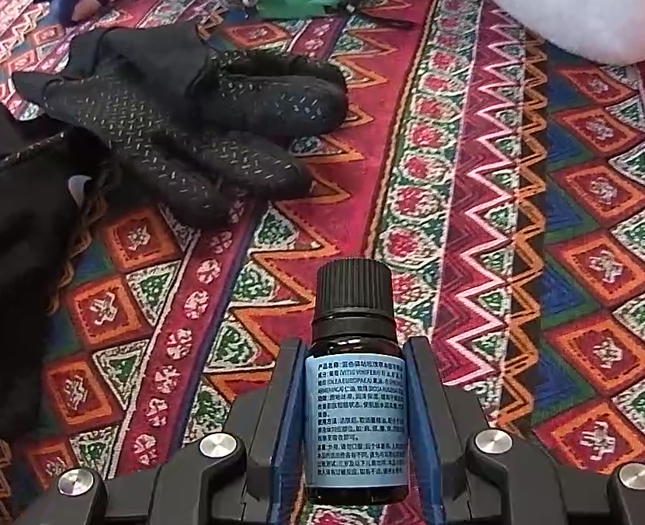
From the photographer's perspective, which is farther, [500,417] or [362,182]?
[362,182]

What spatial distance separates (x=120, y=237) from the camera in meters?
0.228

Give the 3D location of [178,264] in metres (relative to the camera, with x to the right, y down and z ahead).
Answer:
(-0.068, 0.001, 0.218)

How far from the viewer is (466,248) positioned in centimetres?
20.3

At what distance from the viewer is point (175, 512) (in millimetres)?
64

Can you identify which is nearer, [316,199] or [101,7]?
[316,199]

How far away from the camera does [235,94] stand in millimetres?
236

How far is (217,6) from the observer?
0.320 m

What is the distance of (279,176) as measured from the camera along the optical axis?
21.4cm

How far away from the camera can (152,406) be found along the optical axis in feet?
0.617

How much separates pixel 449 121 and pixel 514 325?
11.3 centimetres

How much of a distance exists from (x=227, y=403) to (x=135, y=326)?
0.189ft

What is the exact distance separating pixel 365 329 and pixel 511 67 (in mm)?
216

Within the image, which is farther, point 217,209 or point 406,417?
point 217,209

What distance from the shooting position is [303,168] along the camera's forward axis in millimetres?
218

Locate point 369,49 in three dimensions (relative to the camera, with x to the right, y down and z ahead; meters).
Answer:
(0.027, -0.130, 0.270)

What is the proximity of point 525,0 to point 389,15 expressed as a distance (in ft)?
0.324

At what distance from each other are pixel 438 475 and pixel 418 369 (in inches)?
1.20

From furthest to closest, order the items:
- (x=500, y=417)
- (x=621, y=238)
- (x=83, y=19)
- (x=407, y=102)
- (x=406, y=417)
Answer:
(x=83, y=19) → (x=407, y=102) → (x=621, y=238) → (x=500, y=417) → (x=406, y=417)

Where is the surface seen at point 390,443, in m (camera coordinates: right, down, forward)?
(0.014, 0.039, 0.098)

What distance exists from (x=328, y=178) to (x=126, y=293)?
0.366 ft

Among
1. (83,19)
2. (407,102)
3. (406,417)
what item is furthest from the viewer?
(83,19)

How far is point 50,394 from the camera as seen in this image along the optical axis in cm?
19.6
